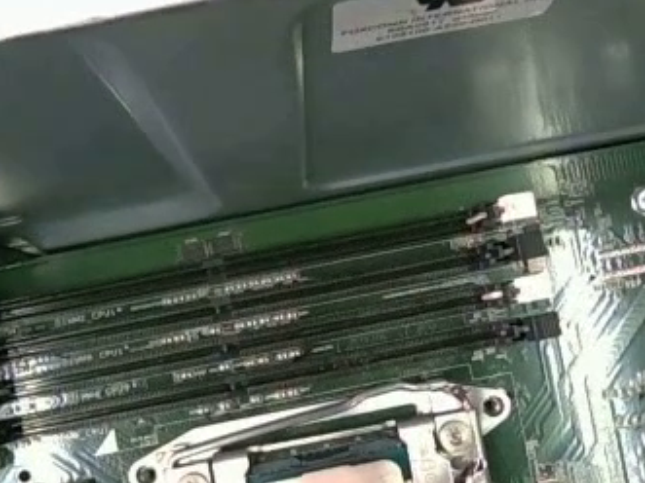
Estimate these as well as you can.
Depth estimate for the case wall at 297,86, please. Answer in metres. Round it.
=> 0.12 m
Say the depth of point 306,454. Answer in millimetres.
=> 199 mm
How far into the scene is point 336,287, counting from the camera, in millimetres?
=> 208 mm
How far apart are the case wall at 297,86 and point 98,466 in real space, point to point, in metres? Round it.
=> 0.13 m
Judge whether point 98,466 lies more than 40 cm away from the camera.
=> no
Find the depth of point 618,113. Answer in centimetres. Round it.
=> 19 cm
